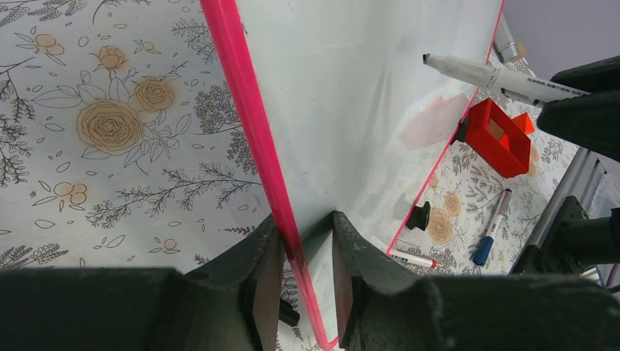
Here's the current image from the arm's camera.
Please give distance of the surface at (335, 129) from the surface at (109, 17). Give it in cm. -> 23.0
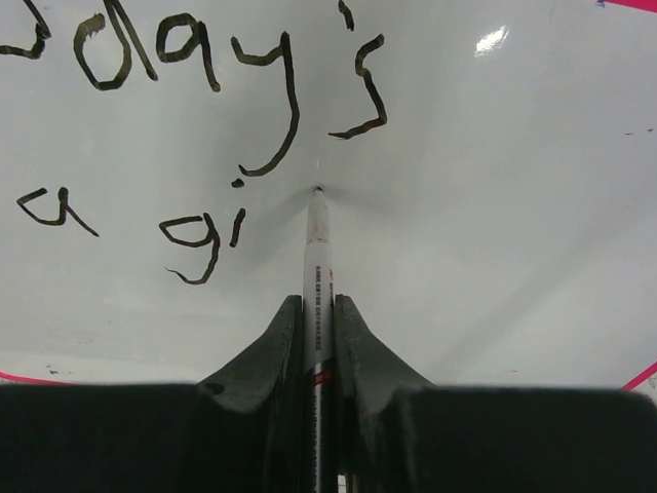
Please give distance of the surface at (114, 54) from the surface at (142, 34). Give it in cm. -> 1.3
